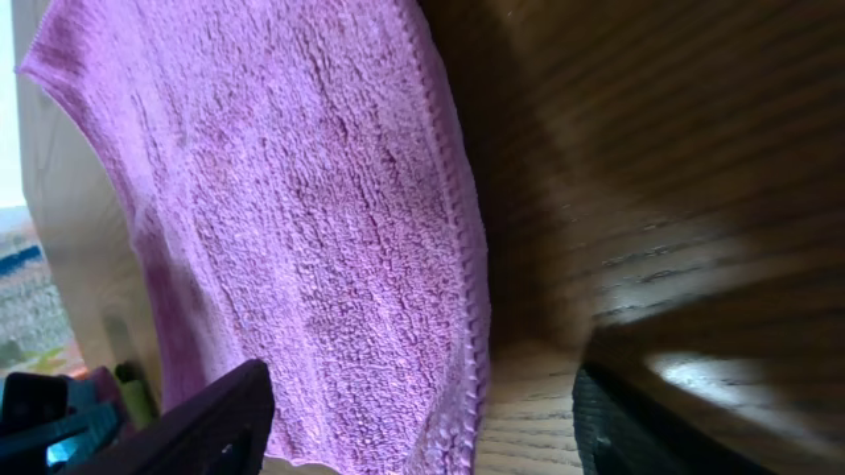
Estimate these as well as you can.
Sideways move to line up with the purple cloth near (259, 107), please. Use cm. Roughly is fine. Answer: left: 6 cm
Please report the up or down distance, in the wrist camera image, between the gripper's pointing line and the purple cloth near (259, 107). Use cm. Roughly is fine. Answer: up: 5 cm
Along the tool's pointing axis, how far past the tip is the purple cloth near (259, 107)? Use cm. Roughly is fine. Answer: ~9 cm
